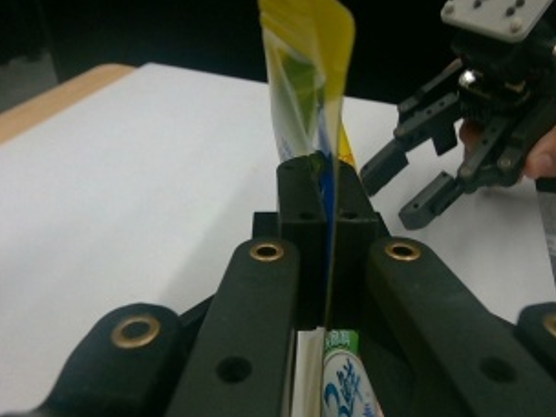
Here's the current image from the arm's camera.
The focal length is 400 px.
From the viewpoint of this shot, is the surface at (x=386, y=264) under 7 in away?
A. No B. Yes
B

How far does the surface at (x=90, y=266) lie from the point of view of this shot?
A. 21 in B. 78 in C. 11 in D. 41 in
C

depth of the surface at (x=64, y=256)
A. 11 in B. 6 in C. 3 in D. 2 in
A

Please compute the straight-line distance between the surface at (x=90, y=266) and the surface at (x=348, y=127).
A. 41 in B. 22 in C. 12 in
C

